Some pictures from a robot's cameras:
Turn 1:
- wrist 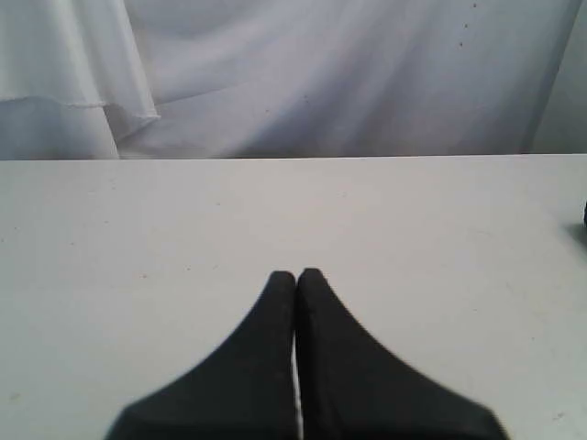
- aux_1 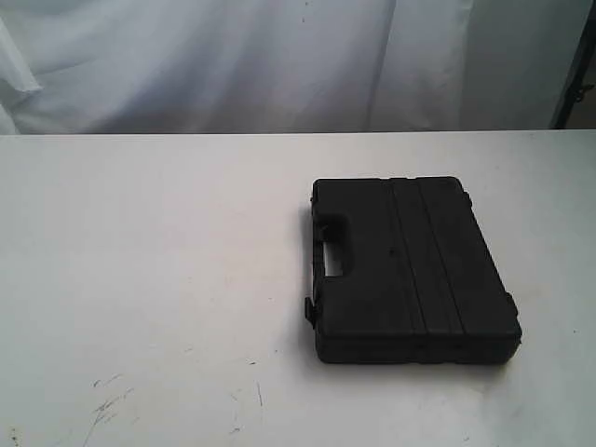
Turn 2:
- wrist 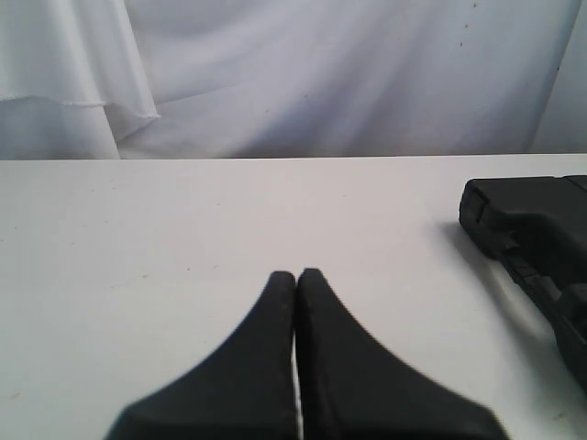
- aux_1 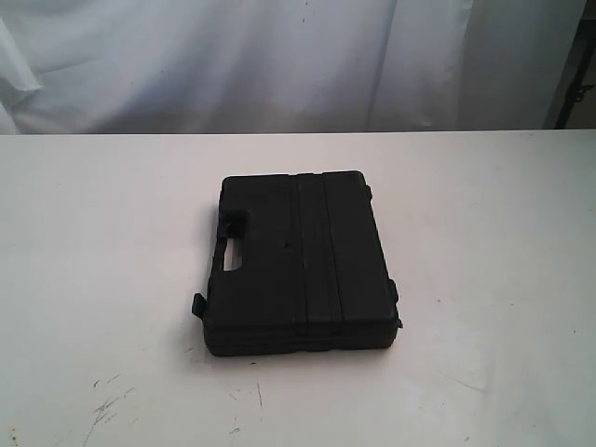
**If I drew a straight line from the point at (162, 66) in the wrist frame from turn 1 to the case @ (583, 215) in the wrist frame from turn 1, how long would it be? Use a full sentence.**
Going straight from the point at (162, 66) in the wrist frame from turn 1 to the case @ (583, 215) in the wrist frame from turn 1 covers 67.7 cm.

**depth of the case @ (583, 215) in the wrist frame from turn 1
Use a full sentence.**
Along the camera's viewing axis, the case @ (583, 215) in the wrist frame from turn 1 is 53.1 cm out.

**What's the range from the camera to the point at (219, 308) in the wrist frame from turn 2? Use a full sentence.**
The point at (219, 308) in the wrist frame from turn 2 has a depth from the camera of 40.7 cm.

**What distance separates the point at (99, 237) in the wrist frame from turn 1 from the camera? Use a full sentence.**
The distance between the lens and the point at (99, 237) in the wrist frame from turn 1 is 51.4 cm.

